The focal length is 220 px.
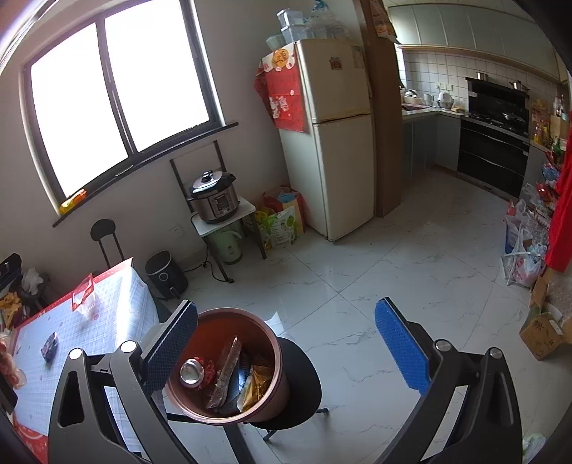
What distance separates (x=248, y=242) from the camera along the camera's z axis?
71.10 inches

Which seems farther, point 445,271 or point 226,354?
point 445,271

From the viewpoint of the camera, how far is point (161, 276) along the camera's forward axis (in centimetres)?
133.4

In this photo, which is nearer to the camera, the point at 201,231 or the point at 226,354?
the point at 226,354

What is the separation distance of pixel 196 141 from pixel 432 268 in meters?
1.822

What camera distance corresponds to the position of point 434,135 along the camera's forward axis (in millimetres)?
2037

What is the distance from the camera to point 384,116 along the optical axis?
1.264m

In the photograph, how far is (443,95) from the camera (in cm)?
183.0

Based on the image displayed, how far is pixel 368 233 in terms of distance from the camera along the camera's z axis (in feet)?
5.293

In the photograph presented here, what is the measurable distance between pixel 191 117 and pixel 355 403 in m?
2.054

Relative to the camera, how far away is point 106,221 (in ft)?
3.386

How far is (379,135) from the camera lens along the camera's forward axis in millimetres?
1346

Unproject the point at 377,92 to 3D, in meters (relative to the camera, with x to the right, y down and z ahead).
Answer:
(0.622, -0.973, 1.144)

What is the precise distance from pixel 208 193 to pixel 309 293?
32.88 inches

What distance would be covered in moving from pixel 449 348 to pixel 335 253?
1502mm

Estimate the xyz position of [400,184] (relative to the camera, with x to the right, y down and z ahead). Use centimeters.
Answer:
(100.7, -46.0, 169.1)

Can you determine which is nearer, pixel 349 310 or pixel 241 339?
pixel 241 339

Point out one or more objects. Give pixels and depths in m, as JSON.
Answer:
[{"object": "cream fridge", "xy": [333, 143], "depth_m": 1.192}, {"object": "electric pressure cooker", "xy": [215, 198], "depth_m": 1.208}, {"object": "floor", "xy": [393, 286], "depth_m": 1.204}]
